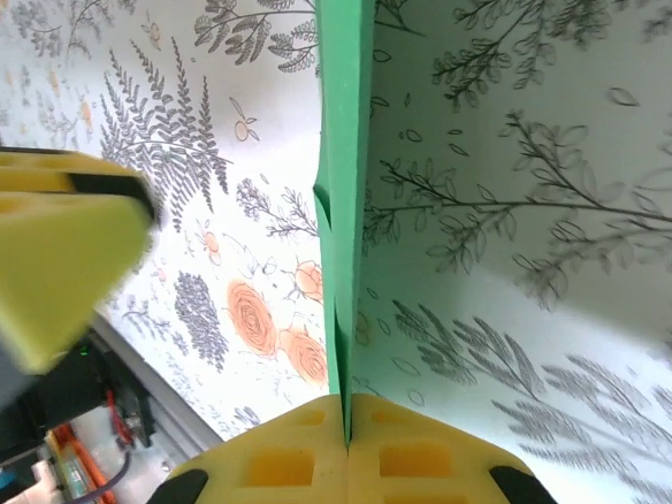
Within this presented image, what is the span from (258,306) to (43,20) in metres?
0.27

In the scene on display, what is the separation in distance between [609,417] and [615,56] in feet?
0.27

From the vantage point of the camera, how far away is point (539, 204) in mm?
103

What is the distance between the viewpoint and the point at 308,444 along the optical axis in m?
0.07

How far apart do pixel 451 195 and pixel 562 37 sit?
4.4cm

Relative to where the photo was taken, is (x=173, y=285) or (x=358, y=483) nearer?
(x=358, y=483)

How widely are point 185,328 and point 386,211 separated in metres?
0.19

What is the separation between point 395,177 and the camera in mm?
131

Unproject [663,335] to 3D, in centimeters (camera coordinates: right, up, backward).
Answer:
(6.9, -1.8, -9.3)

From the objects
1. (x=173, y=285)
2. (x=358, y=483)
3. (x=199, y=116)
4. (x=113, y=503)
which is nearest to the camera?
(x=358, y=483)

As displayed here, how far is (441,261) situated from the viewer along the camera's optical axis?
0.13 m

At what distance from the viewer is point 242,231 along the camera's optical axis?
201 millimetres

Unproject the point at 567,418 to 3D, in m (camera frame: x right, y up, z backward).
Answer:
(0.060, -0.043, -0.114)

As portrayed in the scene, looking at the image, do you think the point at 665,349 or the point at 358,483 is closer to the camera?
the point at 358,483

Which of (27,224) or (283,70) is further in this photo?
(283,70)

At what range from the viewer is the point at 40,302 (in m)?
0.10

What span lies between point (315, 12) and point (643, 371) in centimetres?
12.7

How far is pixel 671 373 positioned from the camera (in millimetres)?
94

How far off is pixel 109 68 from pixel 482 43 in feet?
0.74

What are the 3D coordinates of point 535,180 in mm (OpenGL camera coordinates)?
(46, 17, -102)

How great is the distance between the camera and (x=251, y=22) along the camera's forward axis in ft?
0.51

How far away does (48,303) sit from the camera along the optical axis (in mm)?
97

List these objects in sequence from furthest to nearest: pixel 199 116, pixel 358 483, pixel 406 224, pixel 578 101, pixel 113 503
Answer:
pixel 113 503 > pixel 199 116 > pixel 406 224 > pixel 578 101 > pixel 358 483
